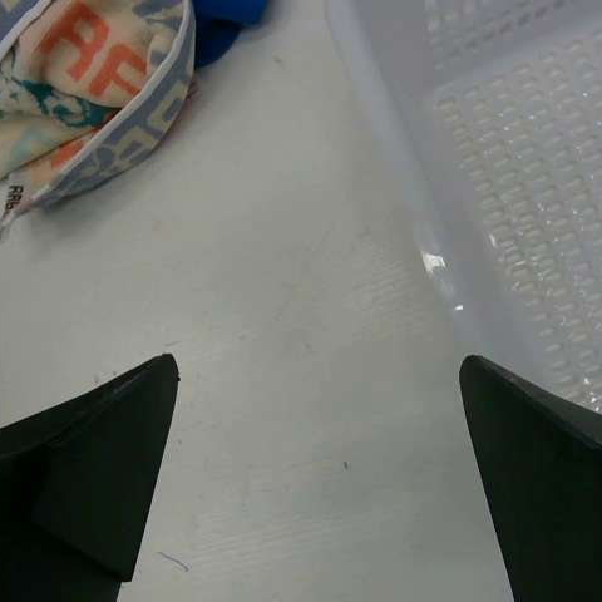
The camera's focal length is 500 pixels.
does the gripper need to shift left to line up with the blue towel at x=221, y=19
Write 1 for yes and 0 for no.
1
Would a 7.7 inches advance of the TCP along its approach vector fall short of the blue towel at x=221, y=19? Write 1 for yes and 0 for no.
1
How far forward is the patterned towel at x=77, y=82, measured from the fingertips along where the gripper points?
9.3 inches
